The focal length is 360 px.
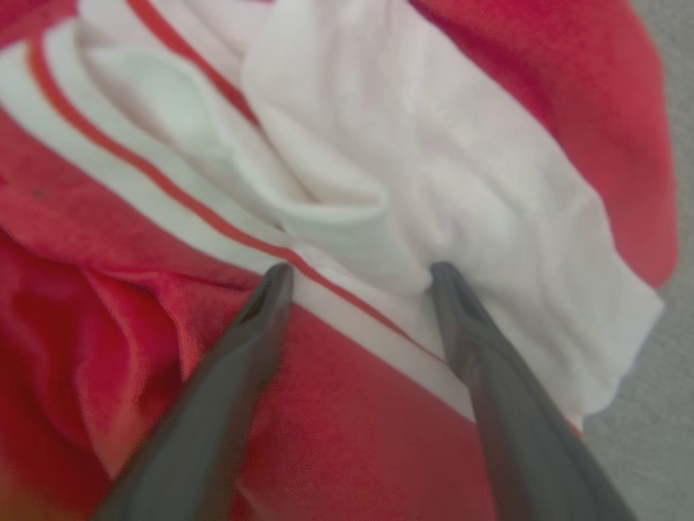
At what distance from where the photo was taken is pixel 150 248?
0.350ft

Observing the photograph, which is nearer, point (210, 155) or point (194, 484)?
point (194, 484)

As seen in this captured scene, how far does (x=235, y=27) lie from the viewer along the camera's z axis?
0.108 meters

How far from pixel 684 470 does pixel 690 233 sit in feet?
0.260

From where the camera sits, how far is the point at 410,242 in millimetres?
102

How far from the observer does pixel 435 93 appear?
0.331ft

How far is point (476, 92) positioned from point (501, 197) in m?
0.031

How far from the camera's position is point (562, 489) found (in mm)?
50

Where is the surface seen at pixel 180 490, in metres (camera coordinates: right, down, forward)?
(-0.026, 0.035, 0.056)

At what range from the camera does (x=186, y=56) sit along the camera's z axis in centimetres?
10.8

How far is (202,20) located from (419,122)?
0.075 m

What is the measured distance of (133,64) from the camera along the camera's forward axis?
0.100m

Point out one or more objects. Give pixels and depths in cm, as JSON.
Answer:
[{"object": "white sleeve panel", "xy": [362, 145], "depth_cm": 10.5}]

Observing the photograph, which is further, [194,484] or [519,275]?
[519,275]

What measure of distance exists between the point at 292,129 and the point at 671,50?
13.0 cm

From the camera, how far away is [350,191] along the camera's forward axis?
100mm

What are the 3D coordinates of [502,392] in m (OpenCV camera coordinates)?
(0.030, 0.025, 0.066)
